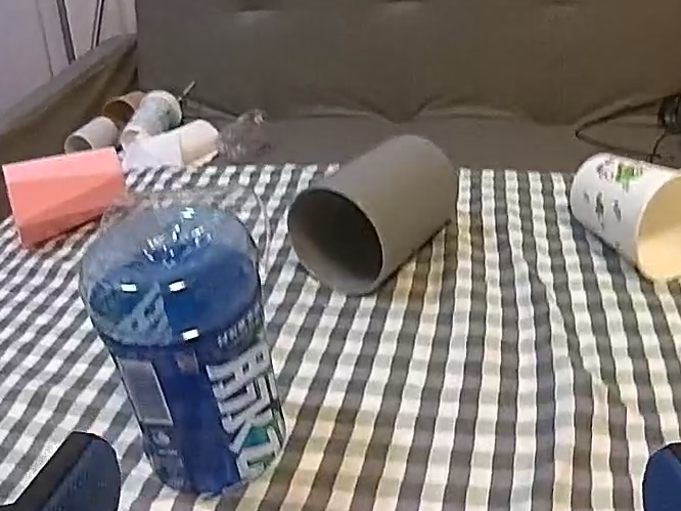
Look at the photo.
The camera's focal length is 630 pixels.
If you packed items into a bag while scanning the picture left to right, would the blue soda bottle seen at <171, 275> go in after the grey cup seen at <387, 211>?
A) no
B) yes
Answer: A) no
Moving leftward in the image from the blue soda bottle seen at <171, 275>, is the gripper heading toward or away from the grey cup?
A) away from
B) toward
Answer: A) away from
